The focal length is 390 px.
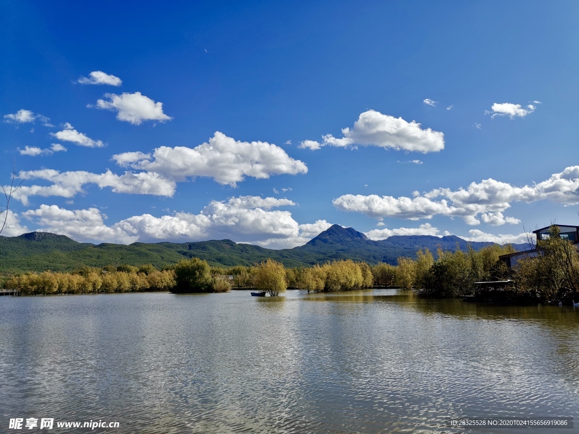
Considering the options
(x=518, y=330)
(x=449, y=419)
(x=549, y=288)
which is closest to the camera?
(x=449, y=419)

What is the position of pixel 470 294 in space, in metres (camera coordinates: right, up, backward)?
(30.45, -13.11, -65.88)

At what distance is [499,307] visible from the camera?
152 ft

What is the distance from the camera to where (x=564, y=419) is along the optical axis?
1053cm

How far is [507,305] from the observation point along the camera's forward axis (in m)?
48.6

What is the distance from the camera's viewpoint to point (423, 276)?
251 ft

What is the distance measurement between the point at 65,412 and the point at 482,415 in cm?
1224

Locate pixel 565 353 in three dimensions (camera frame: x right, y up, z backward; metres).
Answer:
(12.71, -6.28, -17.98)

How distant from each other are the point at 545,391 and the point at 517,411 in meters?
2.34

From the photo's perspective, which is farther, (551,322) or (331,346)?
(551,322)

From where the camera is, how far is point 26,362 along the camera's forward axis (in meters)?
18.9

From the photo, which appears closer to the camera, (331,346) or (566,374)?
(566,374)

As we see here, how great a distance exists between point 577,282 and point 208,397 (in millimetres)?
47943

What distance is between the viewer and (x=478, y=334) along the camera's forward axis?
79.8 feet

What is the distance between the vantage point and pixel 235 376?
15.6m

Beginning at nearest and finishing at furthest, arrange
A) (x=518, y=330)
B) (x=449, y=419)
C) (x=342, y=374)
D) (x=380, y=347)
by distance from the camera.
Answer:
(x=449, y=419) < (x=342, y=374) < (x=380, y=347) < (x=518, y=330)

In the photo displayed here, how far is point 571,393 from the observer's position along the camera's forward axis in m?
12.5

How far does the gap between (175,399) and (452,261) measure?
2597 inches

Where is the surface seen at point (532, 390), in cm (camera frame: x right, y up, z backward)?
(802, -571, -1288)

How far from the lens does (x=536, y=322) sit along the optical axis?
29984 mm

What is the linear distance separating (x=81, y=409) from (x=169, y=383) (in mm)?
3332

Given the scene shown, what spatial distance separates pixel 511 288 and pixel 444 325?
3487 centimetres
